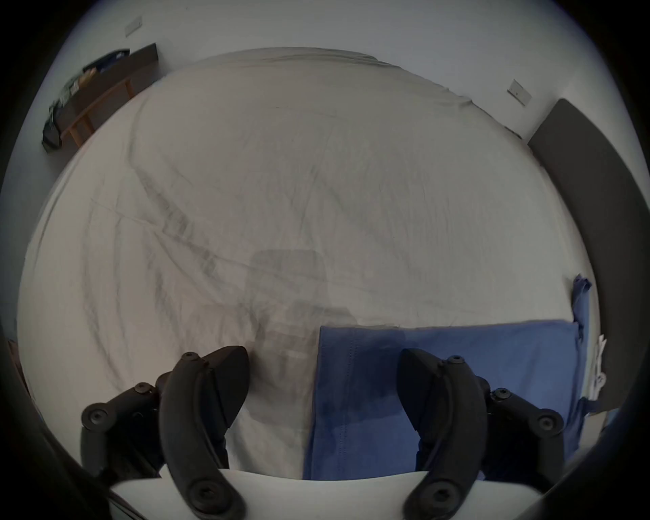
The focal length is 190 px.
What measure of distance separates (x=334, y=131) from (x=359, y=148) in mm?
38

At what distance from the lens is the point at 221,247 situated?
115mm

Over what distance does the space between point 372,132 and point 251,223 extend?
0.593 ft

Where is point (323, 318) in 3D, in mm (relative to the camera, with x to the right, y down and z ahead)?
(-1, 32, 106)

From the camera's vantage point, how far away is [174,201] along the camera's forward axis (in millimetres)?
124

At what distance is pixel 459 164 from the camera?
20.1 cm

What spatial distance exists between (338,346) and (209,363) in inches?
2.69

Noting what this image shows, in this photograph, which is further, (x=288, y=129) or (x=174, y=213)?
(x=288, y=129)

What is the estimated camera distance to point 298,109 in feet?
0.654

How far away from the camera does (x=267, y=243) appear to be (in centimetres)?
12.0

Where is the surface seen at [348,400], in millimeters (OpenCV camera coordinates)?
(13, 81, 93)

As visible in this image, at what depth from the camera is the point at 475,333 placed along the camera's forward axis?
114mm

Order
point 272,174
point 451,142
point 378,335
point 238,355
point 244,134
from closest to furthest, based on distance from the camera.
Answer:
point 238,355
point 378,335
point 272,174
point 244,134
point 451,142

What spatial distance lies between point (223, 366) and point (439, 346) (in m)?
0.132

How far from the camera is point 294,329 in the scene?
0.102 metres

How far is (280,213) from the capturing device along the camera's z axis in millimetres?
130

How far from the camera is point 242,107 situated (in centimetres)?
19.4

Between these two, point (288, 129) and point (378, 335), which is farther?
point (288, 129)

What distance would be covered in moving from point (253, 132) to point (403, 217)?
0.574 feet

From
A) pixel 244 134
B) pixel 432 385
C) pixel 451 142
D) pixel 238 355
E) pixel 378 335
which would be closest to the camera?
pixel 432 385

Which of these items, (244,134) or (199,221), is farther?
(244,134)

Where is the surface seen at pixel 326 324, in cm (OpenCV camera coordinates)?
(0.1, 3.6, 10.5)

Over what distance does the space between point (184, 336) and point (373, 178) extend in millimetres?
186
